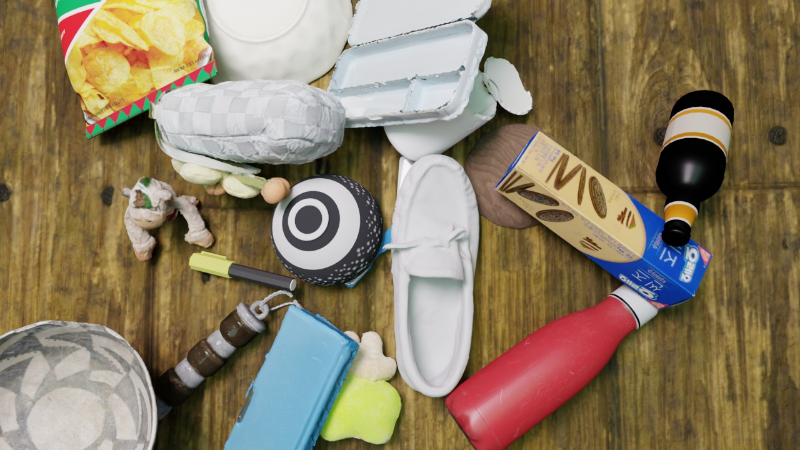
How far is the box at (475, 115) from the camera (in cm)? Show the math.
Edge pixels: (396, 150), (520, 77)
Actual span parallel to the image plane ~ 15.4 cm
Apparent span = sqrt((520 - 396)**2 + (150 - 77)**2) = 144 px
Focal length ~ 570 px
Distance = focal length * actual span / apparent span = 570 * 15.4 / 144 = 61.0 cm
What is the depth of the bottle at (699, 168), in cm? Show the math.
Edge pixels: (710, 90), (671, 246)
Actual span parallel to the image plane ~ 15.6 cm
Apparent span = sqrt((710 - 671)**2 + (246 - 90)**2) = 161 px
Distance = focal length * actual span / apparent span = 570 * 15.6 / 161 = 55.2 cm
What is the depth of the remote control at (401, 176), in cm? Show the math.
Edge pixels: (413, 162), (392, 272)
Actual span parallel to the image plane ~ 12.2 cm
Apparent span = sqrt((413 - 392)**2 + (272 - 162)**2) = 112 px
Distance = focal length * actual span / apparent span = 570 * 12.2 / 112 = 62.1 cm
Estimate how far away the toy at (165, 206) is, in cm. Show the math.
Edge pixels: (124, 218), (198, 203)
Actual span parallel to the image plane ~ 8.0 cm
Apparent span = sqrt((198 - 124)**2 + (218 - 203)**2) = 76 px
Distance = focal length * actual span / apparent span = 570 * 8.0 / 76 = 60.0 cm
